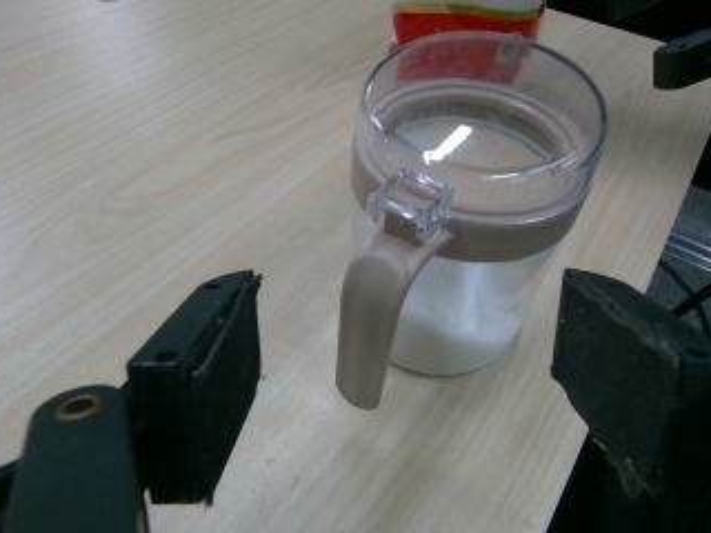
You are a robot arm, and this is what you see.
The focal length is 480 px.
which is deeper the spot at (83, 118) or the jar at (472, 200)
The spot at (83, 118)
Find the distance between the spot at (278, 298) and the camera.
23cm
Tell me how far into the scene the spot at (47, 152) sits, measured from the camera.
29cm
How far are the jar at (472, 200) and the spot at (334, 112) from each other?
22cm
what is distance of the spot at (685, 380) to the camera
6cm
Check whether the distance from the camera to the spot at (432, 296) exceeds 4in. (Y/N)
Y
